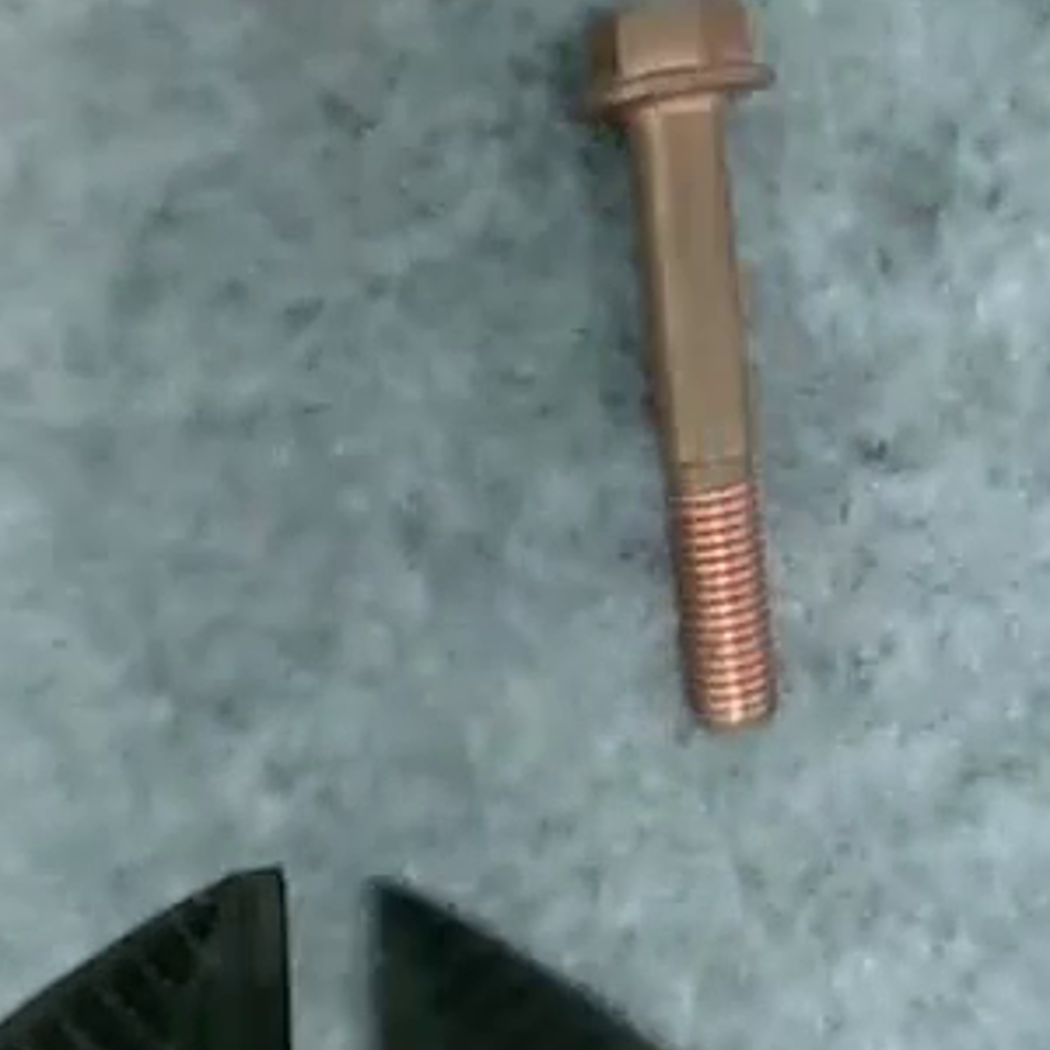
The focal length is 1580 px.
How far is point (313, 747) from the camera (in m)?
0.176
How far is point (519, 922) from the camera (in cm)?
18.0
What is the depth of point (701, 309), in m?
0.163
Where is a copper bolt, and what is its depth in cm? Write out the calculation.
Location: (673, 57)
Endpoints: (677, 1), (686, 691)
Span in pixels = √((686 - 677)² + (691 - 1)²) = 690 px
Actual span ≈ 7.1 cm
Distance = focal length × actual span / span in pixels = 1580 × 7.1 / 690 = 16.3 cm
